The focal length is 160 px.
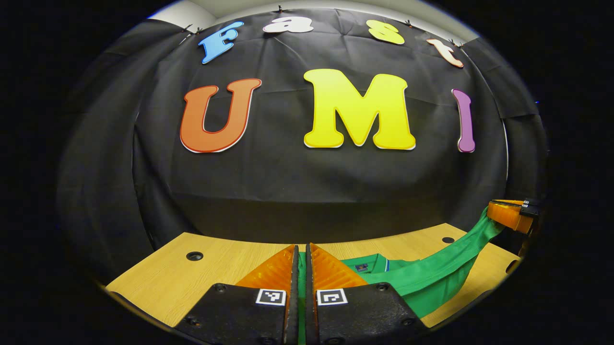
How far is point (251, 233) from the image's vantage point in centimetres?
40.9

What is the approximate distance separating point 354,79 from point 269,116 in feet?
0.973

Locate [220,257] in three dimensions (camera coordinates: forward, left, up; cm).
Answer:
(32.1, 23.9, -26.3)

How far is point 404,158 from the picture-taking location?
396mm

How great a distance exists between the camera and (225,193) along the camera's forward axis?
386 mm

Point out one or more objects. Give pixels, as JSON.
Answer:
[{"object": "green shirt", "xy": [422, 275]}]

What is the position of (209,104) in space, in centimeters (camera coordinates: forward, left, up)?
(37.0, 30.6, 25.1)

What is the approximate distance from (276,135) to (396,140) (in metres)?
0.346

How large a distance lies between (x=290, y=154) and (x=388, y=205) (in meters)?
0.336

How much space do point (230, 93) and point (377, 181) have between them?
0.535 meters

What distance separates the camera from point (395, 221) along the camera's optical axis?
16.78 inches

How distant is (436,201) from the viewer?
0.435 meters

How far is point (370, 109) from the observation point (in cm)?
38.4

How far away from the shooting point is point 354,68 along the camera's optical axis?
1.219 feet

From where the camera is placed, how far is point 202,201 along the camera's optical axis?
1.264 feet
